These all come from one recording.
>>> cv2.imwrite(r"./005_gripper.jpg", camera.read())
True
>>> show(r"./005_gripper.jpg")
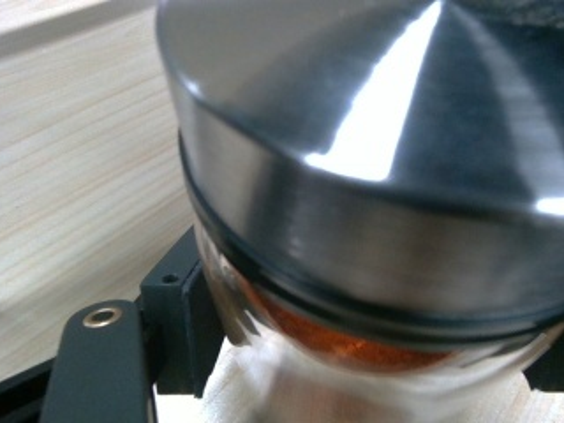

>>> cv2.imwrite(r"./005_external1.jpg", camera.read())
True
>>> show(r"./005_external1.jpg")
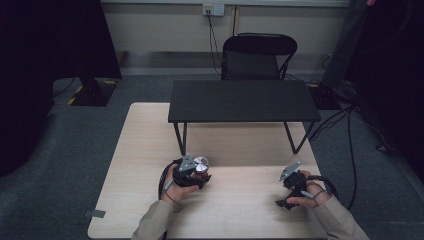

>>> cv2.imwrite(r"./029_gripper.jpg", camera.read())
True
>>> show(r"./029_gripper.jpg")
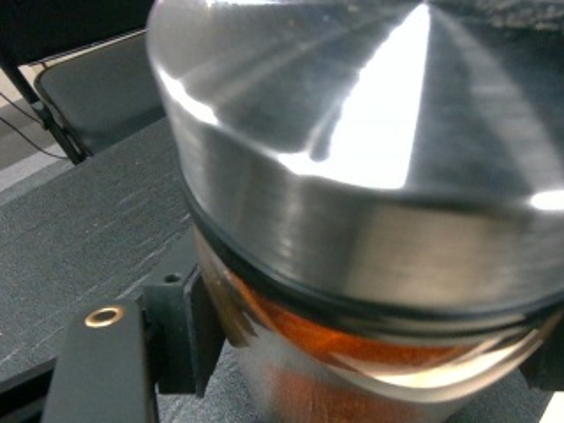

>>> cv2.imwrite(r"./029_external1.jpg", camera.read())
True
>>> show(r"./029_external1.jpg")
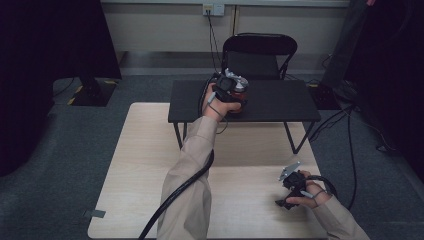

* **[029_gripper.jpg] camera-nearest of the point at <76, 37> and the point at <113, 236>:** point at <113, 236>
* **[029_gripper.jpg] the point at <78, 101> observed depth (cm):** 90.2
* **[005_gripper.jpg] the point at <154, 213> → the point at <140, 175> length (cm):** 2.1
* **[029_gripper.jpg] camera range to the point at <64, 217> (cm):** 22.8
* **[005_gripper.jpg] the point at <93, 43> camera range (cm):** 21.7
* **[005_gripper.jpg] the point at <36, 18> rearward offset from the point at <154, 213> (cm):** 9.3
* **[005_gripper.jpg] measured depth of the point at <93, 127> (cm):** 17.3
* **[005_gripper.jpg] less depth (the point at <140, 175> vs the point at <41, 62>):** point at <140, 175>
